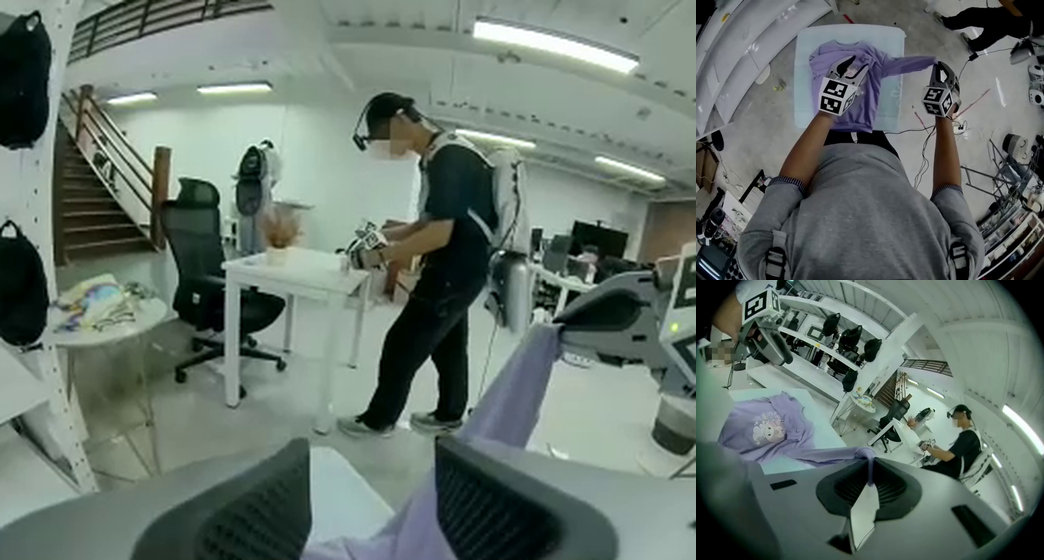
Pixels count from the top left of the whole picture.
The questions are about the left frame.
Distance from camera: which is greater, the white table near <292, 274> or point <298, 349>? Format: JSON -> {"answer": "point <298, 349>"}
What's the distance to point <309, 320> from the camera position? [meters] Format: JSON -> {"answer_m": 2.855}
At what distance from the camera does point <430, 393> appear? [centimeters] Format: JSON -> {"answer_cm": 188.2}
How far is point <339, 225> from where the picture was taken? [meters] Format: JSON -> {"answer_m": 4.171}
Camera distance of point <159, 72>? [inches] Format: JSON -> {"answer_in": 154.2}
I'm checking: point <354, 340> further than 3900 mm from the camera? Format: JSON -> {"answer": false}
